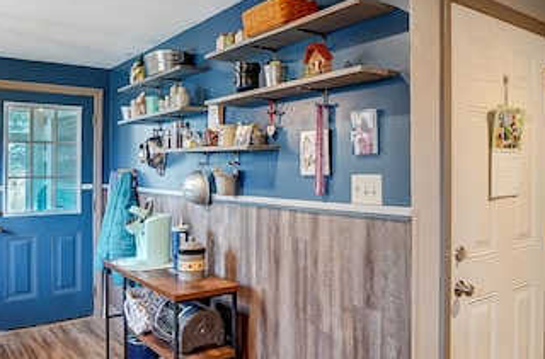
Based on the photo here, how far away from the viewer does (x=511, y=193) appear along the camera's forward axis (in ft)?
7.57

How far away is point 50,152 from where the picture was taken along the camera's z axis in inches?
196

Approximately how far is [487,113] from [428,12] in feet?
1.84

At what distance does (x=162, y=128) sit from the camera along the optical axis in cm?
409

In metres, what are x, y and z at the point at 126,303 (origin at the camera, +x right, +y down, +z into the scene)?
(-0.86, 0.75, 3.30)

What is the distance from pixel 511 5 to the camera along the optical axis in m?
2.32

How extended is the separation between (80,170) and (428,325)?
3.95 meters

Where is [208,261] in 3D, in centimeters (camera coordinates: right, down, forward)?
(-37, 50, 329)

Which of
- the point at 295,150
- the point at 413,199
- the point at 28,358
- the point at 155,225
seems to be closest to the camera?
the point at 413,199

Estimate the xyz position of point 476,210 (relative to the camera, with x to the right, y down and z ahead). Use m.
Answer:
(0.90, 0.13, 2.16)

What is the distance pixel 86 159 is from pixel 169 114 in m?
1.80

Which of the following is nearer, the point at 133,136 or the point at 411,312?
the point at 411,312

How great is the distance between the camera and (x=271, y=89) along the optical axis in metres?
2.39

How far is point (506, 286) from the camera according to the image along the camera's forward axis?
7.58ft

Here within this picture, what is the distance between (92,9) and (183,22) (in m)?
0.53

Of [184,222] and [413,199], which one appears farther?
[184,222]

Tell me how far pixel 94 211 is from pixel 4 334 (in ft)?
3.98

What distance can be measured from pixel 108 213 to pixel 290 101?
7.96ft

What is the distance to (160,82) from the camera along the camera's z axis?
12.9ft

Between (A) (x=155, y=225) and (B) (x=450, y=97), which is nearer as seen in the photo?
(B) (x=450, y=97)

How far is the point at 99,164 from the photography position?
5134mm

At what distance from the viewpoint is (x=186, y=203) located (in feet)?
12.0

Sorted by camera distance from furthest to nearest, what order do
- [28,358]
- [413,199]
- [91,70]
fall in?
[91,70] → [28,358] → [413,199]
